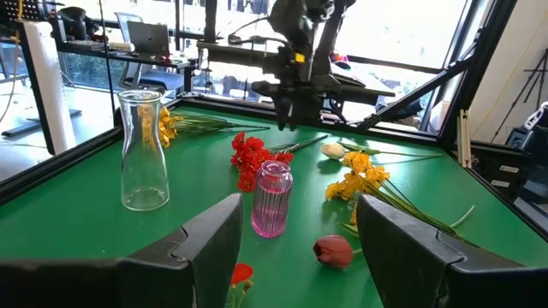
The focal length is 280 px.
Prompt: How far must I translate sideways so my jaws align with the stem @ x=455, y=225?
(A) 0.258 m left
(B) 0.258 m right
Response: (B)

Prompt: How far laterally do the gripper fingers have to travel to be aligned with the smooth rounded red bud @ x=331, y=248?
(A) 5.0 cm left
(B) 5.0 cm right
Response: (B)

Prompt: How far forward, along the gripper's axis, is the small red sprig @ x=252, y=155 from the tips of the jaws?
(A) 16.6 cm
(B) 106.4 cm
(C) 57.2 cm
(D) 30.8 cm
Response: (D)

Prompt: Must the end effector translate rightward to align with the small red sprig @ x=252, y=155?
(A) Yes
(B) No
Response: (B)

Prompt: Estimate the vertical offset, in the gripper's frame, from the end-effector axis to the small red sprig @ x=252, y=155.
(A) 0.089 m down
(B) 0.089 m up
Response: (A)

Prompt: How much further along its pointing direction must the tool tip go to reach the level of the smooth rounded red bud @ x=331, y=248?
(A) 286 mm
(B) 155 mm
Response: (B)

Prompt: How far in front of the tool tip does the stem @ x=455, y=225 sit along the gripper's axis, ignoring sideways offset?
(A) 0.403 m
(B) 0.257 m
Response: (B)

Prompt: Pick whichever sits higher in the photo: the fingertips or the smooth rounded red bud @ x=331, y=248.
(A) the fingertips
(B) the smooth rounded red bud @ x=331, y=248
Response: (A)

